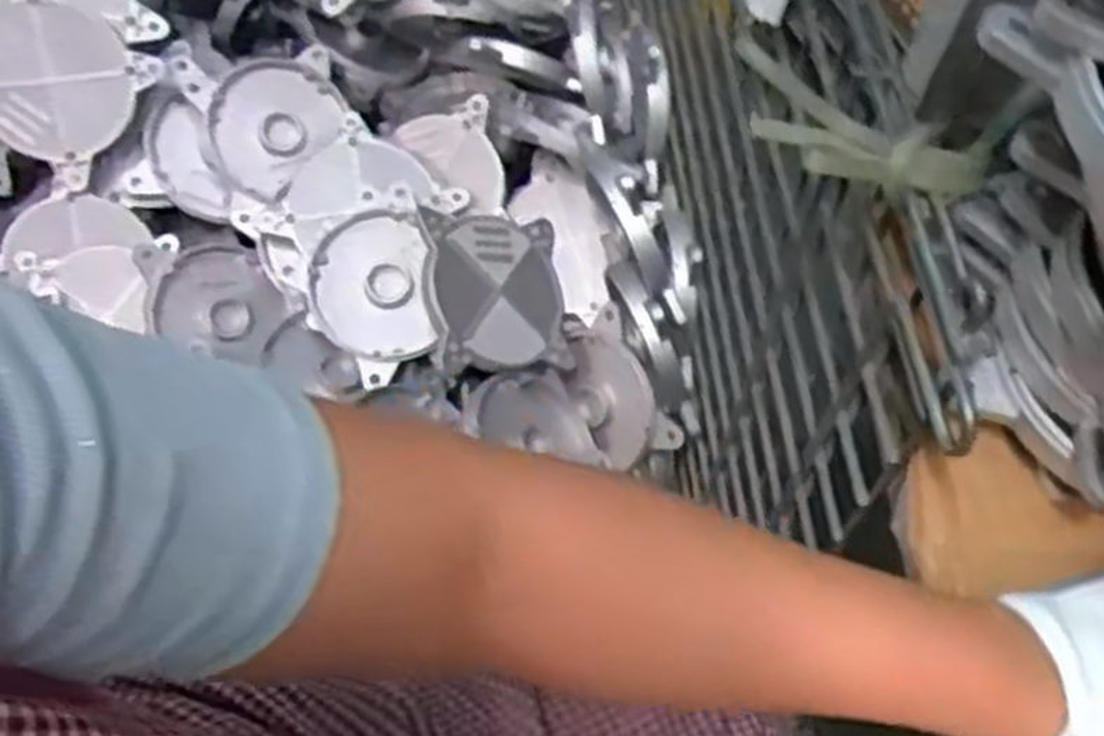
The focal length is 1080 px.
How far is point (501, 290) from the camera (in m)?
0.963
